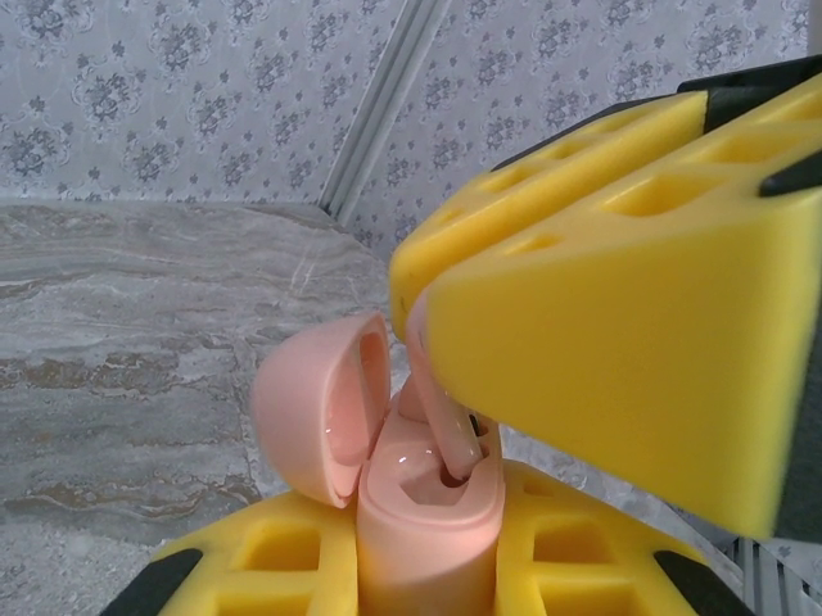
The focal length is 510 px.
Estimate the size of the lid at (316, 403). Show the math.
Physical size ≈ 2.4 cm
Opposite edges: (287, 481), (350, 317)
Apparent size = √((350 − 287)² + (481 − 317)²) = 176 px
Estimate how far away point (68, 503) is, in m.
0.275
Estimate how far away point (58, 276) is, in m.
0.399
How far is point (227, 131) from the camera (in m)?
0.601
